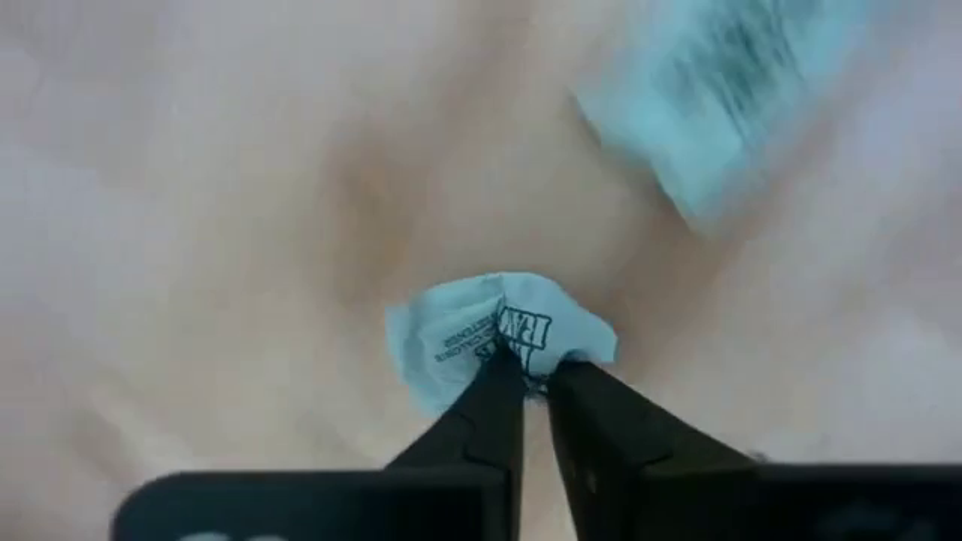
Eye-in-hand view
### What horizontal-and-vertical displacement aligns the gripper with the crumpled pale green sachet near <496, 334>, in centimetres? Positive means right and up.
(-0.8, 0.7)

